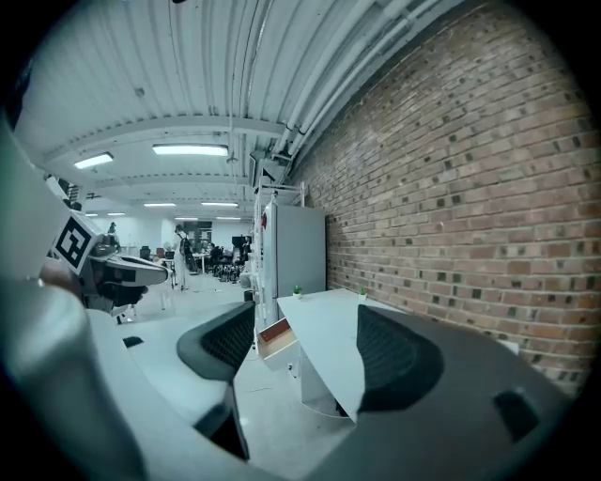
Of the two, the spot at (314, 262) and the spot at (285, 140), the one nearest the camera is the spot at (314, 262).
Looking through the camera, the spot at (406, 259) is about 0.69 m away.
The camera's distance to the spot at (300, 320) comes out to 0.68 m.
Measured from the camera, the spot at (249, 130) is 1.58 m away.
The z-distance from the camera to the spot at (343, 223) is 1.24 m.
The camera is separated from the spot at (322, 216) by 1.39 m.
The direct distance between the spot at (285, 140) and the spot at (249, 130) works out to 0.54 m.
